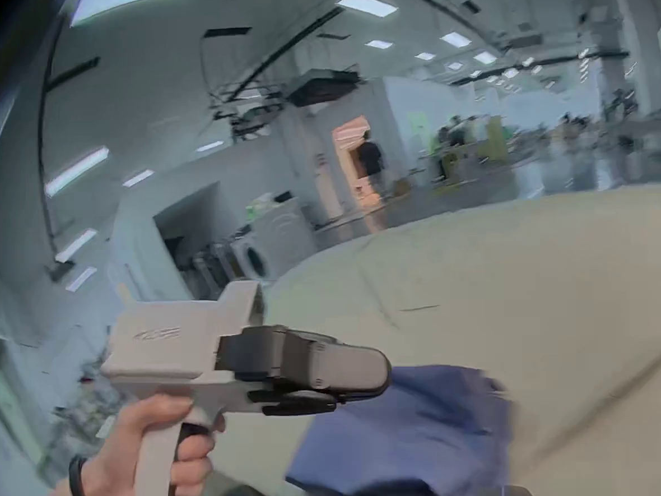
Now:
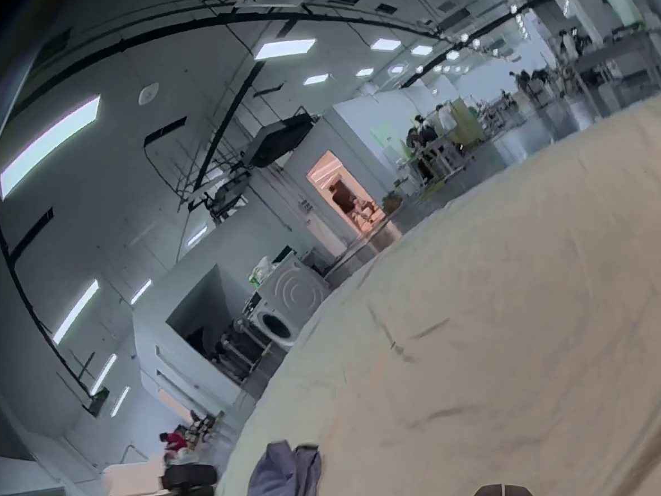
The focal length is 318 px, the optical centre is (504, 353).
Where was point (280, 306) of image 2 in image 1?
[266, 245]
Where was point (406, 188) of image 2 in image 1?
[418, 179]
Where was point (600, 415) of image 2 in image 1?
[540, 400]
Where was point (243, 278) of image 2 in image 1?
[240, 205]
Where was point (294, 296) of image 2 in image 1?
[281, 240]
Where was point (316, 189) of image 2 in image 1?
[335, 147]
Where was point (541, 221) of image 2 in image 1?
[537, 254]
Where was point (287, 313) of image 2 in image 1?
[270, 254]
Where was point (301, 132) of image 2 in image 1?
[344, 88]
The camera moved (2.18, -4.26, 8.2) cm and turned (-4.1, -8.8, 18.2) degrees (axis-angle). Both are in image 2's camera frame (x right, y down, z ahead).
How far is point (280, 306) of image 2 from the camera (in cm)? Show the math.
Match in image 1: (266, 245)
Lens distortion: too large to triangulate
Depth ≈ 232.2 cm
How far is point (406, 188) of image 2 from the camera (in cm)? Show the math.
Match in image 1: (418, 179)
Lens distortion: too large to triangulate
Depth ≈ 594.0 cm
